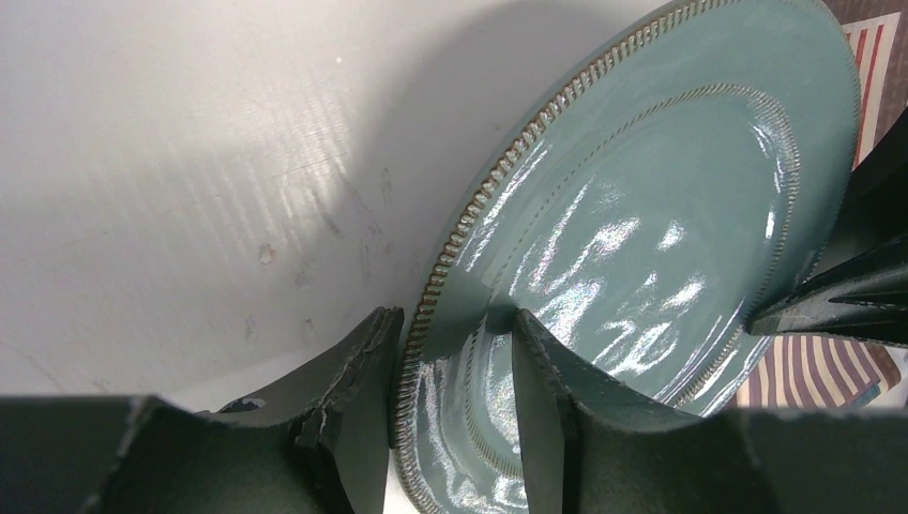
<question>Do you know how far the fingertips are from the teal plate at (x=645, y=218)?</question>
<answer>The gap between the jaw tips and the teal plate at (x=645, y=218) is about 7.9cm.</answer>
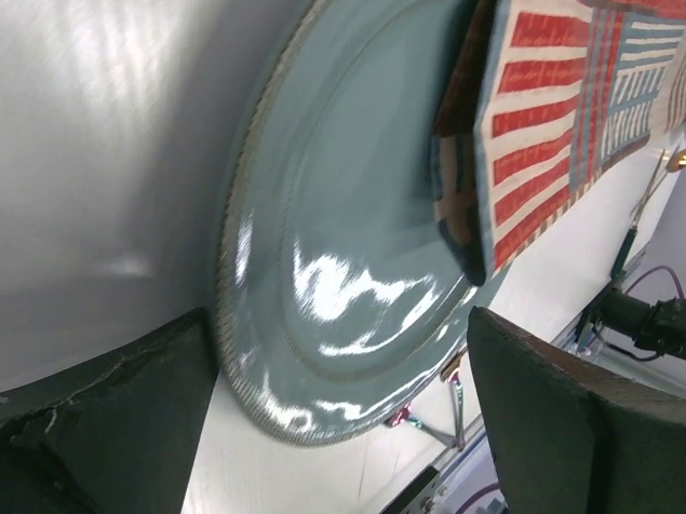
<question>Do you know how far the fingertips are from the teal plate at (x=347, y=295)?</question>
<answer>The gap between the jaw tips and the teal plate at (x=347, y=295) is about 4.4cm.</answer>
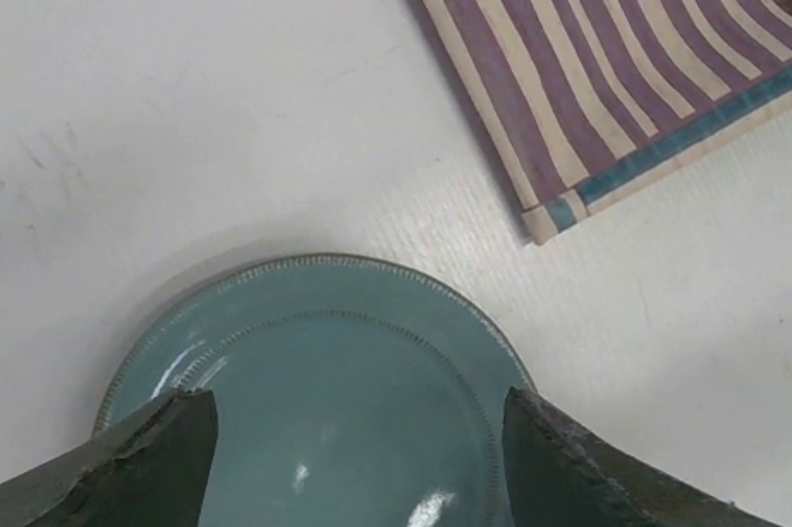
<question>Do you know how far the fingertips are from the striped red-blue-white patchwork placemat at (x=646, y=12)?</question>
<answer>The gap between the jaw tips and the striped red-blue-white patchwork placemat at (x=646, y=12) is about 31.2cm.</answer>
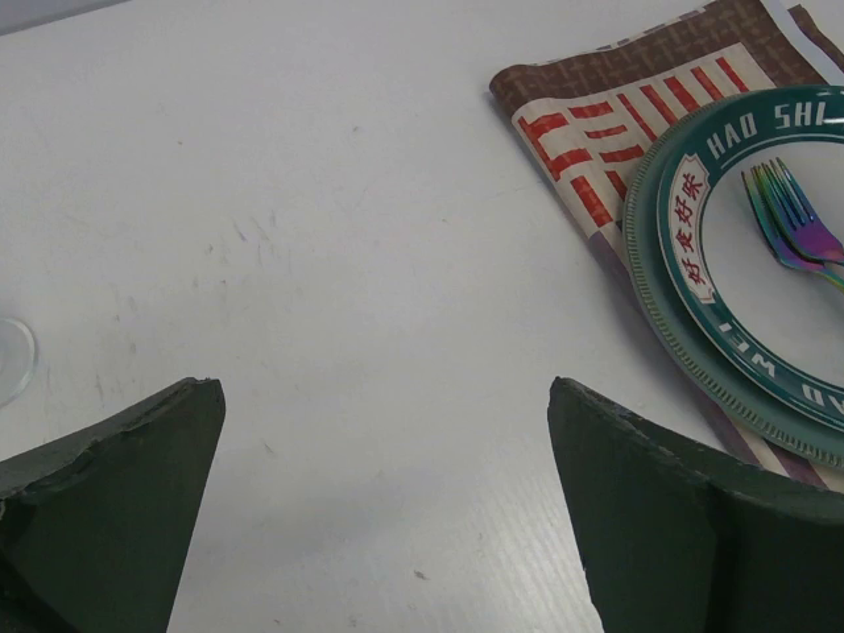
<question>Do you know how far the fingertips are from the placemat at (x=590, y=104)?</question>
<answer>The gap between the jaw tips and the placemat at (x=590, y=104) is about 27.8cm.</answer>
